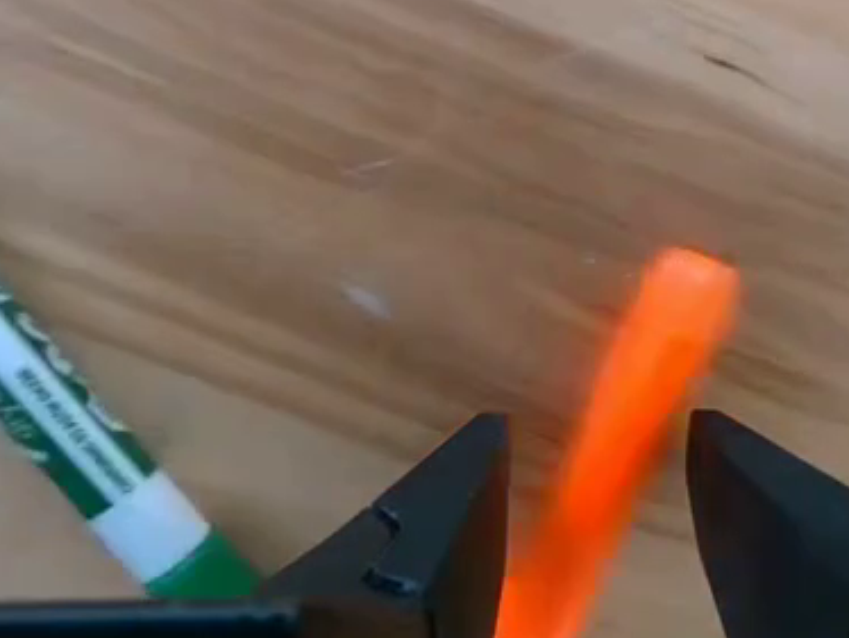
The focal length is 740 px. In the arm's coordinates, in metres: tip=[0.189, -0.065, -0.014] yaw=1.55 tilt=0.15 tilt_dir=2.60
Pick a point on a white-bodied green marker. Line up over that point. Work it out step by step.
White-bodied green marker: pixel (5, 366)
Going straight down, the gripper lands at: (604, 433)
Gap right in the picture ≈ -0.079 m
Gap up in the picture ≈ 0.015 m
Picture right, in the arm's axes = (cos(yaw), sin(yaw)) = (cos(1.55), sin(1.55)) = (0.021, 1.000)
Picture up, in the arm's axes = (-sin(yaw), cos(yaw)) = (-1.000, 0.021)
Move = gap right * picture right + gap up * picture up = -0.079 * (0.021, 1.000) + 0.015 * (-1.000, 0.021) = (-0.017, -0.079) m
Goal = tip + move = (0.189, -0.065) + (-0.017, -0.079) = (0.172, -0.144) m
Distance to move = sqrt((-0.017)^2 + (-0.079)^2) = 0.081 m
Lined up before moving (within 0.02 m)? 0.081 >= 0.02, so no
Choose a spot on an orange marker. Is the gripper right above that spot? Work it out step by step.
Orange marker: pixel (618, 439)
Going straight down, the gripper lands at: (604, 433)
Gap right in the picture ≈ 0.002 m
Gap up in the picture ≈ -0.001 m
Picture right, in the arm's axes = (cos(yaw), sin(yaw)) = (cos(1.55), sin(1.55)) = (0.021, 1.000)
Picture up, in the arm's axes = (-sin(yaw), cos(yaw)) = (-1.000, 0.021)
Move = gap right * picture right + gap up * picture up = 0.002 * (0.021, 1.000) + (-0.001) * (-1.000, 0.021) = (0.001, 0.002) m
Goal = tip + move = (0.189, -0.065) + (0.001, 0.002) = (0.190, -0.063) m
Distance to move = sqrt(0.001^2 + 0.002^2) = 0.002 m
Lined up (within 0.02 m)? 0.002 < 0.02, so yes
